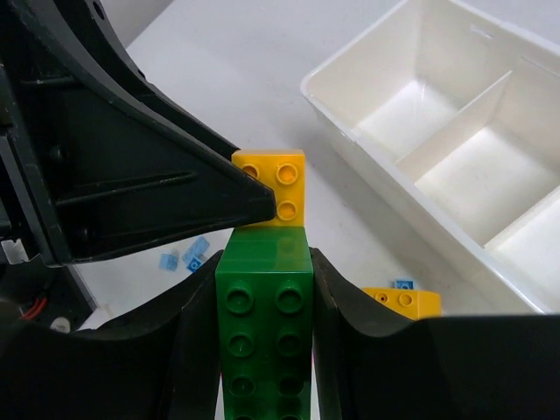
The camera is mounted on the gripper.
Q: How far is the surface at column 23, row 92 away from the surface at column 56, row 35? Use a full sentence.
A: Measured point to point, the surface at column 23, row 92 and the surface at column 56, row 35 are 21 millimetres apart.
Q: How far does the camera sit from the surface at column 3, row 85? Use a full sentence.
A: As far as I can tell, the surface at column 3, row 85 is 101 millimetres from the camera.
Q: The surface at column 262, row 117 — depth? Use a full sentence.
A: In camera coordinates, the surface at column 262, row 117 has a depth of 416 millimetres.
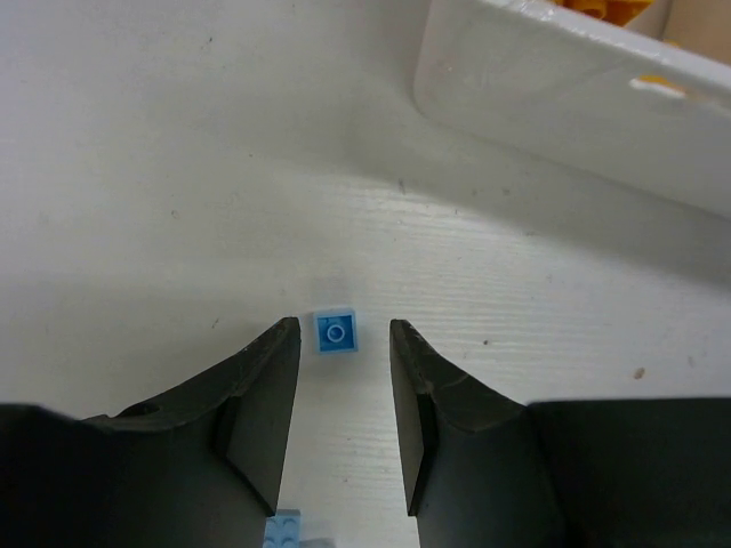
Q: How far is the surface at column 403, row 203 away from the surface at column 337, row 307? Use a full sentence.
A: Measured point to point, the surface at column 403, row 203 and the surface at column 337, row 307 are 49 millimetres apart.
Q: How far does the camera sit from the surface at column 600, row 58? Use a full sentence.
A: As far as I can tell, the surface at column 600, row 58 is 95 millimetres from the camera.
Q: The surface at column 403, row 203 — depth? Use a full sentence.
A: In camera coordinates, the surface at column 403, row 203 has a depth of 179 millimetres.
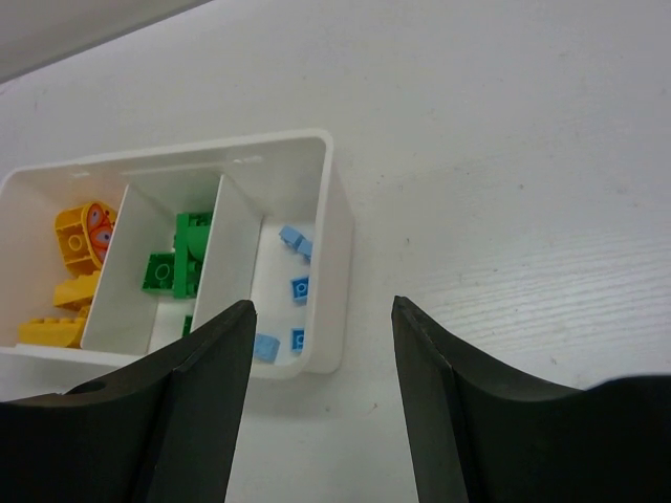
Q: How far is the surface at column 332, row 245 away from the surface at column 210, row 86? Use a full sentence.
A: Measured point to point, the surface at column 332, row 245 and the surface at column 210, row 86 are 281 millimetres apart.
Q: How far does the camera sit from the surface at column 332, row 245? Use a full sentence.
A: As far as I can tell, the surface at column 332, row 245 is 245 millimetres from the camera.
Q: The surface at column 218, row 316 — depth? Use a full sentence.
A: In camera coordinates, the surface at column 218, row 316 has a depth of 124 millimetres.
